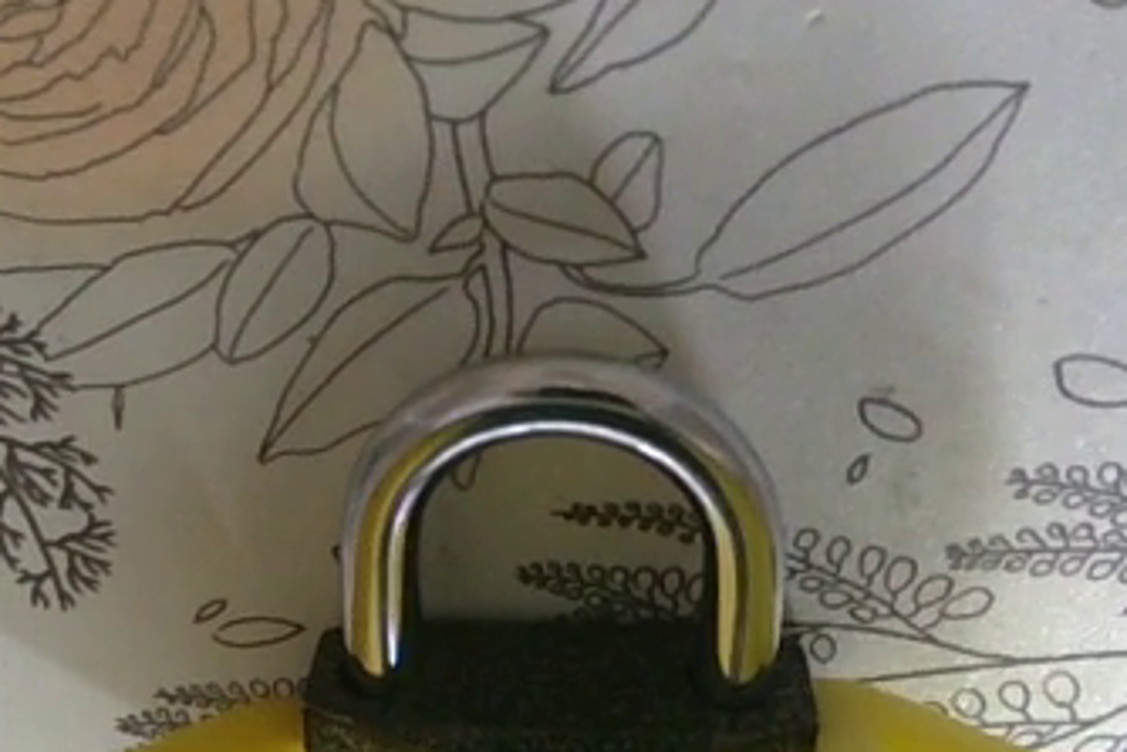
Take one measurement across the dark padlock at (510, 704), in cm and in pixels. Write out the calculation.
True span ≈ 3.2 cm
Edges: (308, 704), (811, 704)
Apparent span = 811 − 308 = 503 px
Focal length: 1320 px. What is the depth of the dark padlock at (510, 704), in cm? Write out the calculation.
Depth = focal length × true span ÷ apparent span = 1320 × 3.2 ÷ 503 = 8.4 cm
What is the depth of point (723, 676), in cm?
8.4
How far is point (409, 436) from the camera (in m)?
0.079
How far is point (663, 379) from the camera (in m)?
0.079
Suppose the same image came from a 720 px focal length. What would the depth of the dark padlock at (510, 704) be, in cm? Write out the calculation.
Depth = focal length × true span ÷ apparent span = 720 × 3.2 ÷ 503 = 4.6 cm
